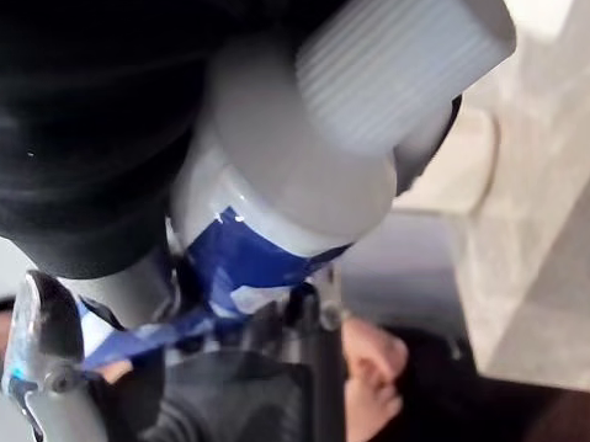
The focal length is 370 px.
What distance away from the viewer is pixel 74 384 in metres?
0.11

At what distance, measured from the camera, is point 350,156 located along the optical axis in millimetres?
67

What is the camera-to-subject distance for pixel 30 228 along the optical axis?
63 millimetres

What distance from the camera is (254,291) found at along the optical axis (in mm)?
79

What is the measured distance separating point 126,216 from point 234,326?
5.9cm

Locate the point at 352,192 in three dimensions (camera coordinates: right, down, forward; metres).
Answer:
(0.011, -0.005, 0.068)

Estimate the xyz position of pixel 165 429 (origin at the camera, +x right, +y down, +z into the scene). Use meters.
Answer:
(-0.046, 0.074, 0.132)

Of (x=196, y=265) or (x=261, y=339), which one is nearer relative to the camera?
(x=196, y=265)

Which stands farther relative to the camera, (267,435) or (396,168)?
(267,435)

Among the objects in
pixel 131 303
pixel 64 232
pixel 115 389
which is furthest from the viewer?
pixel 115 389

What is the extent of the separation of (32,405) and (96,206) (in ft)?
0.29

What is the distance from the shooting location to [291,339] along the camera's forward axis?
0.14 m

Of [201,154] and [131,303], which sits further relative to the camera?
[131,303]

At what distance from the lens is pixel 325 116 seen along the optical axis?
66mm

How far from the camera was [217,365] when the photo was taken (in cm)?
13.1

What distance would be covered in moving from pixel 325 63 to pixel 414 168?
39 millimetres

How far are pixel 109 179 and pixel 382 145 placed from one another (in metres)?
0.04

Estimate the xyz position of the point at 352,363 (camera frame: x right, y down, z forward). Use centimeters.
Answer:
(9.5, 23.4, 60.9)

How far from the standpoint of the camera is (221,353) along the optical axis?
0.433ft

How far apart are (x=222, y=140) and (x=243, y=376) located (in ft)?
0.34

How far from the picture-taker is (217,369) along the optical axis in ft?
0.43

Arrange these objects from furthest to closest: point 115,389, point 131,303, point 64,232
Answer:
point 115,389, point 131,303, point 64,232

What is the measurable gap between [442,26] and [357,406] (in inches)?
23.58
